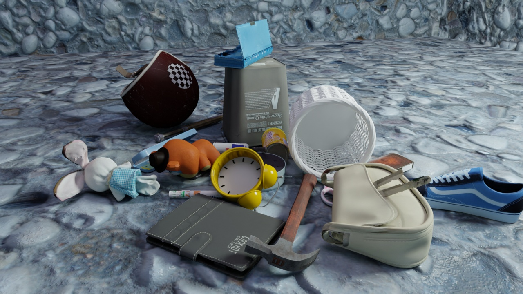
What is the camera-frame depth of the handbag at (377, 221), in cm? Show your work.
Opposite edges: (323, 226), (433, 226)
Real span parallel to the image plane ≈ 20.0 cm
Span in pixels = 433 − 323 = 110 px
Focal length ≈ 370 px
Depth = focal length × real span / span in pixels = 370 × 20.0 / 110 = 67.3 cm
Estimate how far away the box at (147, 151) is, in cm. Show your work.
Opposite edges: (133, 164), (197, 132)
Real span parallel to the image plane ≈ 19.1 cm
Span in pixels = √((197 − 133)² + (164 − 132)²) = 72 px
Depth = focal length × real span / span in pixels = 370 × 19.1 / 72 = 98.2 cm
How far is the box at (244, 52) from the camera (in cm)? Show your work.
Opposite edges: (215, 54), (269, 54)
Real span parallel to the image plane ≈ 15.1 cm
Span in pixels = 269 − 215 = 54 px
Depth = focal length × real span / span in pixels = 370 × 15.1 / 54 = 103.5 cm
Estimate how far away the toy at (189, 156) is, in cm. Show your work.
Opposite edges: (149, 156), (219, 156)
Real span parallel to the image plane ≈ 16.3 cm
Span in pixels = 219 − 149 = 70 px
Depth = focal length × real span / span in pixels = 370 × 16.3 / 70 = 86.2 cm
